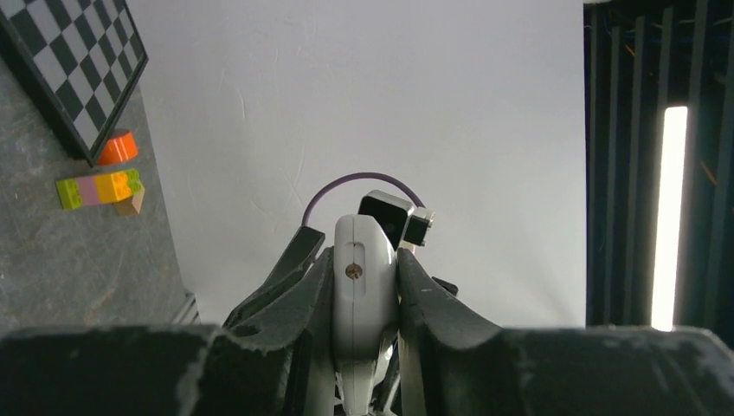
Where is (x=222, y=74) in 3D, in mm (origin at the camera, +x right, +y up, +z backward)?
(-286, 257, -708)

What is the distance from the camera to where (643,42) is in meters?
1.910

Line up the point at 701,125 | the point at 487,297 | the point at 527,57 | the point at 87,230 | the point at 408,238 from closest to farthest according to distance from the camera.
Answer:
the point at 408,238 < the point at 87,230 < the point at 527,57 < the point at 487,297 < the point at 701,125

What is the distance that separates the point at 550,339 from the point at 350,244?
8.8 cm

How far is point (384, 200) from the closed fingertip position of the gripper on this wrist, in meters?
0.167

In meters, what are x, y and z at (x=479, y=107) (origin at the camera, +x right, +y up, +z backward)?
(0.231, 0.220, -0.811)

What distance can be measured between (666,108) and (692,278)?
882 millimetres

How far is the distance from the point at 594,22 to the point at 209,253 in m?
2.458

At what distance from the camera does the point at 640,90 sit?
1985 millimetres

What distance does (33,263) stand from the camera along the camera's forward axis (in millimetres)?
351

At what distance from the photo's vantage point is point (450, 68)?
784 mm

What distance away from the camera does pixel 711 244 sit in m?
1.805

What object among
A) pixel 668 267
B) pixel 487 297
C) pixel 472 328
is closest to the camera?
pixel 472 328

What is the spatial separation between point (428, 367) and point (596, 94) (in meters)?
2.658

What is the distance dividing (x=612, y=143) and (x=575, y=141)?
1.630 m

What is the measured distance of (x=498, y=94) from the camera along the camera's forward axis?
0.813m

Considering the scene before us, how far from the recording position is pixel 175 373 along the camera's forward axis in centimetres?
3.1

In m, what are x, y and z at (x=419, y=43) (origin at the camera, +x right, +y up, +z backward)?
(0.095, 0.339, -0.764)

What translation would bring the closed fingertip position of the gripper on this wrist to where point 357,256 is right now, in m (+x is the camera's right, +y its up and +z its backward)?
(-0.003, 0.004, 0.033)

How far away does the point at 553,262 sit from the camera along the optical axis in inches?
36.41

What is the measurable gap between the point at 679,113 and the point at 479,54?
161.9 centimetres

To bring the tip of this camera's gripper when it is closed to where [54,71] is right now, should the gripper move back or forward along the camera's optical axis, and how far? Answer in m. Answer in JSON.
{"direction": "forward", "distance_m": 0.236}

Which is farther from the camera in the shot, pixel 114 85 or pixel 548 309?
pixel 548 309

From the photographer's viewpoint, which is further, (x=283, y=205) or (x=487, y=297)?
(x=487, y=297)

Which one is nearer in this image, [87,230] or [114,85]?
[87,230]

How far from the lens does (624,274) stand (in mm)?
2315

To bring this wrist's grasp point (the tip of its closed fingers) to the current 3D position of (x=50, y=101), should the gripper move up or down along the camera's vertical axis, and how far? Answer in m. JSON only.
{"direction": "up", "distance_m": 0.128}
